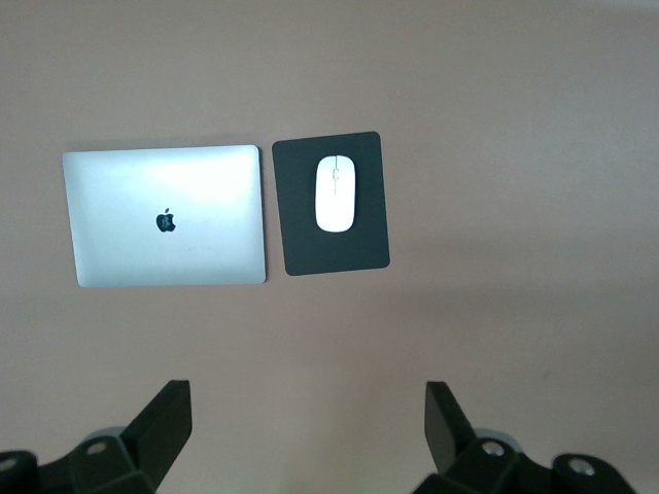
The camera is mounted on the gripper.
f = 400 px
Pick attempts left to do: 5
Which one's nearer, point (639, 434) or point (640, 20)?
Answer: point (640, 20)
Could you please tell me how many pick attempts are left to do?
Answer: There are 5 pick attempts left to do.
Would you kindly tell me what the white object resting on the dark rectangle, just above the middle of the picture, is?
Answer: It is a white computer mouse.
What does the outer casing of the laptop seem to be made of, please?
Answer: Silver-coloured metal
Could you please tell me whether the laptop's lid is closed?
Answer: Yes, the laptop's lid is closed.
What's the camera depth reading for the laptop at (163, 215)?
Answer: 24.1 inches
